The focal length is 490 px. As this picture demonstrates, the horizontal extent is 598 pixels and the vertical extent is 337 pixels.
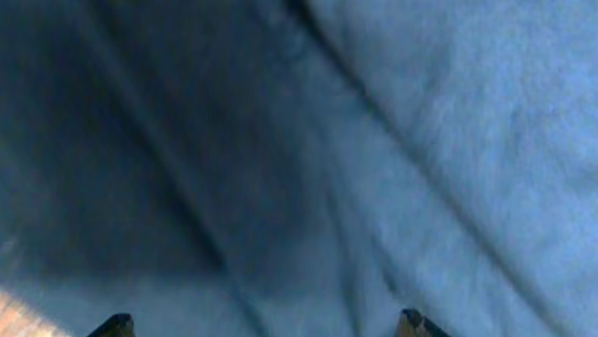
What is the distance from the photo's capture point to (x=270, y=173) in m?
0.146

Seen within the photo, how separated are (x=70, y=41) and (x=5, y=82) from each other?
0.024 meters

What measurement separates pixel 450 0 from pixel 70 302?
144 mm

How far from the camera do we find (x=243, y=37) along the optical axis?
0.146 meters

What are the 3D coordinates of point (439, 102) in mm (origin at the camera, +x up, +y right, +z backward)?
(20, 41, -149)

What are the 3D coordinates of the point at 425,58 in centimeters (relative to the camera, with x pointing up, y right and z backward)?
(3.3, 3.7, -14.9)

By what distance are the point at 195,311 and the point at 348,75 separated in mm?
84

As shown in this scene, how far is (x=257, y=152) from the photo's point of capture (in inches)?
5.75

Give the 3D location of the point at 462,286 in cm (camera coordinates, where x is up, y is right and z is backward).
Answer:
(-3.4, 4.7, -14.7)

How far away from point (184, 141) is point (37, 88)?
47 mm

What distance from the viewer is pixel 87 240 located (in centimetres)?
14.3

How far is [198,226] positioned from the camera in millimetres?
144

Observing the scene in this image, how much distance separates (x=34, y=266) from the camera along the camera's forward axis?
0.142m

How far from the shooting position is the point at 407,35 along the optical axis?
14.8cm

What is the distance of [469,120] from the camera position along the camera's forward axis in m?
0.150

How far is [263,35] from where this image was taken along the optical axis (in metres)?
0.147

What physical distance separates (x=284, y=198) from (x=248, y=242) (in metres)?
0.017

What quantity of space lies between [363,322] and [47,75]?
118mm
